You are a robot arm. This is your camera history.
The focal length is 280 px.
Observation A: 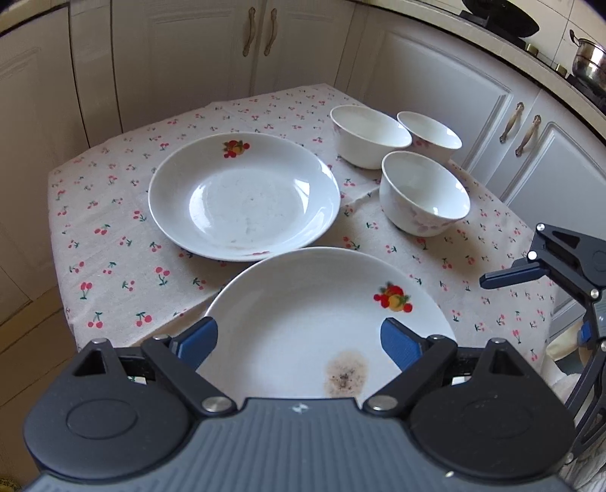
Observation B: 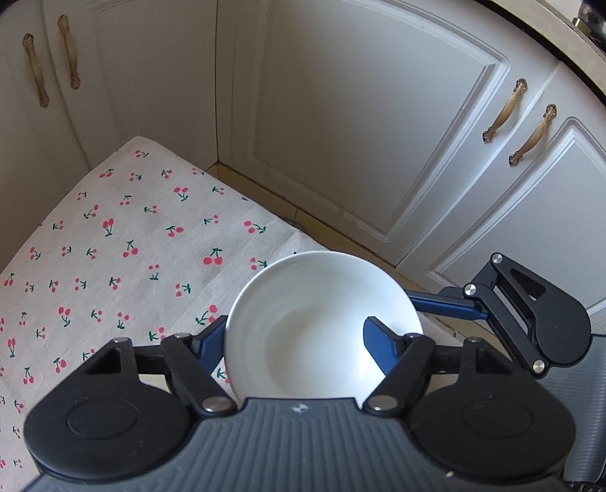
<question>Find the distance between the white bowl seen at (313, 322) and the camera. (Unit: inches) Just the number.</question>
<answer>6</answer>
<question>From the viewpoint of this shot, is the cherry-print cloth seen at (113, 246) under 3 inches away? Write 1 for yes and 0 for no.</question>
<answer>0</answer>
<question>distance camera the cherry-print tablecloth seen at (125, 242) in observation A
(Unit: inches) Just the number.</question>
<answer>9</answer>
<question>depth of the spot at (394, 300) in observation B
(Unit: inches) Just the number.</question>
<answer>6</answer>
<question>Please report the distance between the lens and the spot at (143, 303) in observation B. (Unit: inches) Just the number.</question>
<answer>7</answer>
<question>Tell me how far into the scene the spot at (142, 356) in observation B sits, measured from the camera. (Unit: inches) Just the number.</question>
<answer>3</answer>
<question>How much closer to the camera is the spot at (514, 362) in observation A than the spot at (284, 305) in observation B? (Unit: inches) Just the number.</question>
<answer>4</answer>
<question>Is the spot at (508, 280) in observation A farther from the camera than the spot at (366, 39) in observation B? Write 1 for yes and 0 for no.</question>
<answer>0</answer>
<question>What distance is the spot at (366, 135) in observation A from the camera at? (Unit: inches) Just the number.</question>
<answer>15</answer>
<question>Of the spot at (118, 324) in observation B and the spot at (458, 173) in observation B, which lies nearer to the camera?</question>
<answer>spot at (118, 324) in observation B</answer>
